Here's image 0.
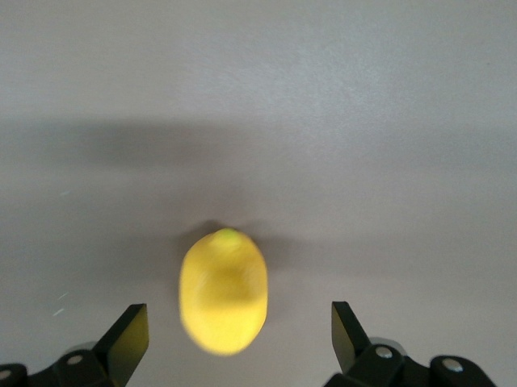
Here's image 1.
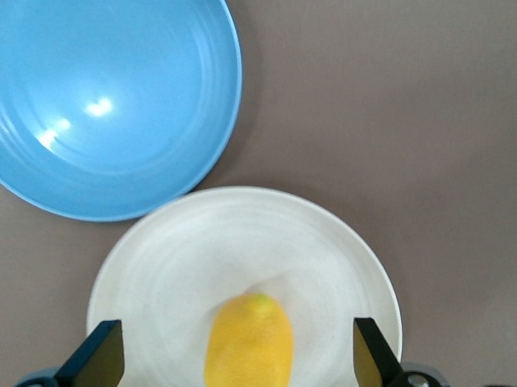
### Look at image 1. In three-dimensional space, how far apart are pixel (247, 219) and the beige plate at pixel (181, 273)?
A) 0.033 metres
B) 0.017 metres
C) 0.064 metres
C

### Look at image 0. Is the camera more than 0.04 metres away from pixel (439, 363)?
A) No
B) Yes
B

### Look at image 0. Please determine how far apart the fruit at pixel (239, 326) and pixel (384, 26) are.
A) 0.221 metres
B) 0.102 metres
A

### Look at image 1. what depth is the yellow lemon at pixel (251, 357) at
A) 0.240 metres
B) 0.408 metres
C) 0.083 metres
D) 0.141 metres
A

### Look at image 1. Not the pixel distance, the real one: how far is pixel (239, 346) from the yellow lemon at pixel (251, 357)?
0.009 metres

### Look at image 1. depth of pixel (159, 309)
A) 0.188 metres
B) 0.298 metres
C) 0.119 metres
B

